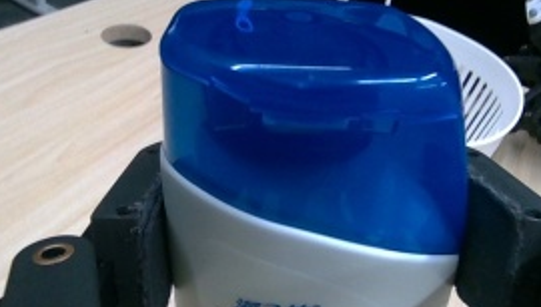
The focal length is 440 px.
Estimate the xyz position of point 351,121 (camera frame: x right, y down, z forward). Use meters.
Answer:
(0.011, -0.005, 0.061)

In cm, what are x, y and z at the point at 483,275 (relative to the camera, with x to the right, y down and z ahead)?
(3.8, 2.2, 7.8)

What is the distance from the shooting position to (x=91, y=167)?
0.990 ft

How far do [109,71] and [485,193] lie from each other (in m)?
0.368

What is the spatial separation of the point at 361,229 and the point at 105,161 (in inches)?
10.79

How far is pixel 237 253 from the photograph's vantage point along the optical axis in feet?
0.228

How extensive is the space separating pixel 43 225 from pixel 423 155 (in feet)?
0.845

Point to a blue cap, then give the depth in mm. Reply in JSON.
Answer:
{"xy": [315, 111], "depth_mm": 60}

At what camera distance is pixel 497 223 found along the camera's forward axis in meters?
0.074

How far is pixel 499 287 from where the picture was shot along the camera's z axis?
0.074 m

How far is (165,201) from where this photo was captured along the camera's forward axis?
0.258ft

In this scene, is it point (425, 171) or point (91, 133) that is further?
point (91, 133)

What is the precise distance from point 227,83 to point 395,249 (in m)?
0.038

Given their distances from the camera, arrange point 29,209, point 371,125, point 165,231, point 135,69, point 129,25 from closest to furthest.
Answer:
point 371,125 < point 165,231 < point 29,209 < point 135,69 < point 129,25

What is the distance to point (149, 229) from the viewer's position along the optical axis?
0.073 m

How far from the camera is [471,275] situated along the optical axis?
0.082m

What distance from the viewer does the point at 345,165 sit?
0.063 m

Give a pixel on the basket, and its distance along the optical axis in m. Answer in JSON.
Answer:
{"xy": [473, 91], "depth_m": 0.322}

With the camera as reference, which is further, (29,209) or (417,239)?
(29,209)
